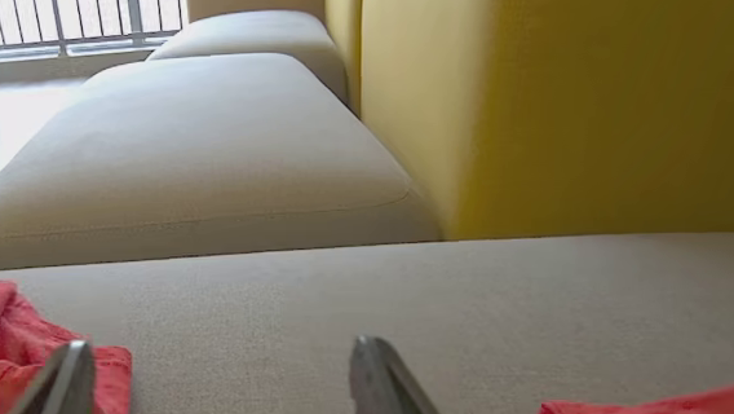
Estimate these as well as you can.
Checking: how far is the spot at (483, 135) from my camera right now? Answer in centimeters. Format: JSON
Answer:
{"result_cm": 68.8}
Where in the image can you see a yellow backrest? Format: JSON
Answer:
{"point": [611, 20]}
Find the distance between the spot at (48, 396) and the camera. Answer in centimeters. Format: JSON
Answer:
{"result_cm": 8.2}
